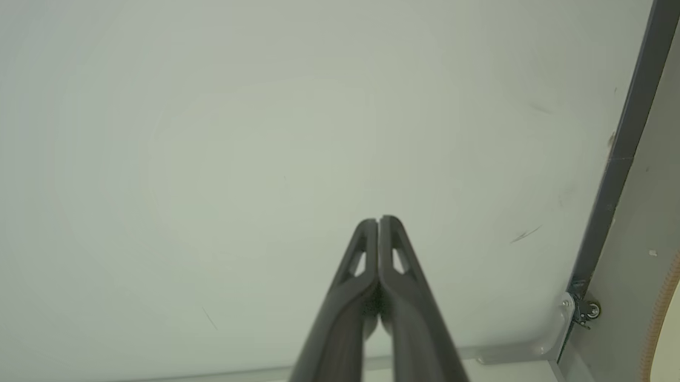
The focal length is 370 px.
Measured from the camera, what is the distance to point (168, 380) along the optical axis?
885 mm

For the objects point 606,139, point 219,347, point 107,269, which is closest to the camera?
point 606,139

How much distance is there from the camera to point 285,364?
876mm

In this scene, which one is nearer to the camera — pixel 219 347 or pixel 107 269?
pixel 107 269

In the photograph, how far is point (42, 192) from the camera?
2.016 feet

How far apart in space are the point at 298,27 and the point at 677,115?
55.9 centimetres

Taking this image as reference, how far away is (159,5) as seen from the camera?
472 millimetres

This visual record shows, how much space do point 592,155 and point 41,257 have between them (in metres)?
0.995

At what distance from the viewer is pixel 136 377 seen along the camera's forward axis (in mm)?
884

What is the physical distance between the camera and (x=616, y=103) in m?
0.553

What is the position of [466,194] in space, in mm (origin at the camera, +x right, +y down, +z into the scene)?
(223, 6, 638)

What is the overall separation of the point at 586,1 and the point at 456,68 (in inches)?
7.32

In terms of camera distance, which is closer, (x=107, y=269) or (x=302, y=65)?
(x=302, y=65)

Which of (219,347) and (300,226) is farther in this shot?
(219,347)

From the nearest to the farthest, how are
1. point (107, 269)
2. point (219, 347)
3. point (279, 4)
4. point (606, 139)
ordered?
point (279, 4) → point (606, 139) → point (107, 269) → point (219, 347)

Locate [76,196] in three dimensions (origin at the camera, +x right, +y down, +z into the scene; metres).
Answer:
(-0.429, 0.010, 0.620)

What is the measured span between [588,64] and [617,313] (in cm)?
48.5

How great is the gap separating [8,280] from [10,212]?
17.9 cm

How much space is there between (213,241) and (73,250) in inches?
10.01

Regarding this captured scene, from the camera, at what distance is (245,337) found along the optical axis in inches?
32.34

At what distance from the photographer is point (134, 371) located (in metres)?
0.872

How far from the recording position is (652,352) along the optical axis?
413 millimetres

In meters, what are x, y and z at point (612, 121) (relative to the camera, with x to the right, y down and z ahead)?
(0.437, -0.112, 0.568)
